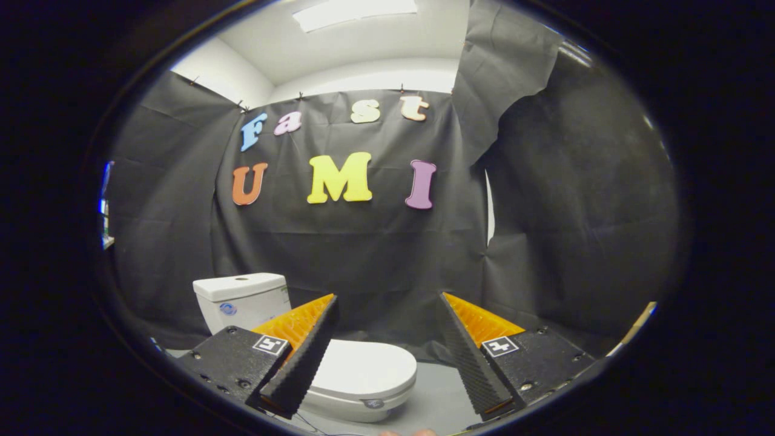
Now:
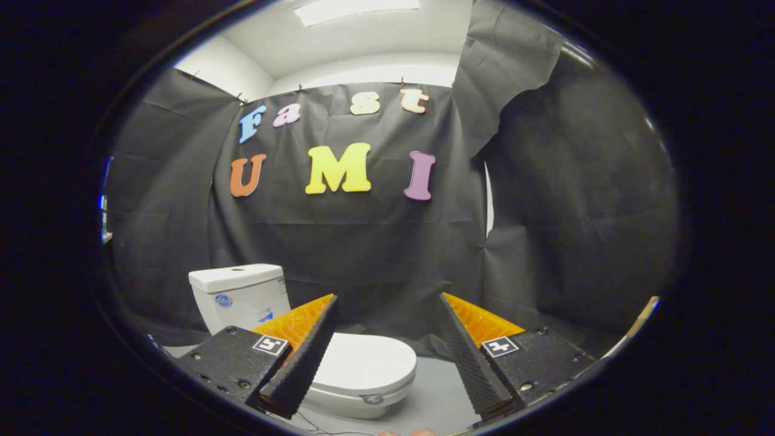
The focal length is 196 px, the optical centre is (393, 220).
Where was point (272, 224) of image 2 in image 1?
[275, 232]
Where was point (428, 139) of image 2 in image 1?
[428, 147]
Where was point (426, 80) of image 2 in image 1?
[426, 87]
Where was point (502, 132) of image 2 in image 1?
[501, 139]
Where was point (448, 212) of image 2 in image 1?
[449, 220]
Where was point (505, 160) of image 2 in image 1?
[506, 168]
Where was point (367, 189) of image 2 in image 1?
[369, 199]
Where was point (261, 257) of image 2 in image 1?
[264, 265]
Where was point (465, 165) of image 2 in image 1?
[465, 173]
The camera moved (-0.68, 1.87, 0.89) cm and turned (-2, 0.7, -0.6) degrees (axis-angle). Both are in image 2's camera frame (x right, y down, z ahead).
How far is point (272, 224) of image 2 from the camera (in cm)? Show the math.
Match in image 1: (275, 232)
Lens distortion: too large to triangulate
Depth ≈ 108.1 cm
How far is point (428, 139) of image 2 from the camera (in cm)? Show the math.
Match in image 1: (428, 147)
Lens distortion: too large to triangulate
Depth ≈ 109.4 cm
